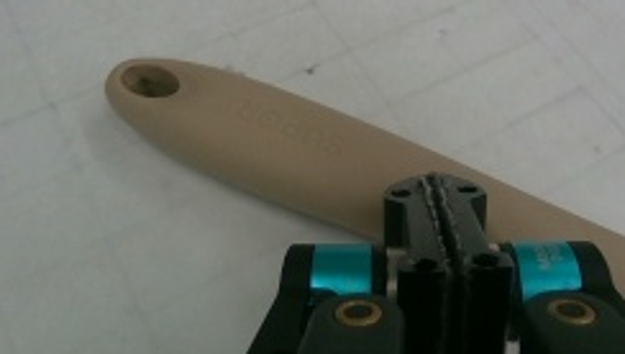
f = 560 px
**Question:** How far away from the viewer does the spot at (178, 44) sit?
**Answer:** About 14.9 cm

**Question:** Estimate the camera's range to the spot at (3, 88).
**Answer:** About 14.3 cm

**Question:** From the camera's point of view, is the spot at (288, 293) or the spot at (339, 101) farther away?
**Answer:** The spot at (339, 101)

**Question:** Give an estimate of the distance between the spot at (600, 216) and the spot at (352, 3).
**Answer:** About 8.5 cm

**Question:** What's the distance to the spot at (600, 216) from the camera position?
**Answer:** About 12.2 cm

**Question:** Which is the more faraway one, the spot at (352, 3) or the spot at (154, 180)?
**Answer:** The spot at (352, 3)

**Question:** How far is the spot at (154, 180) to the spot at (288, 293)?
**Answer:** About 6.1 cm

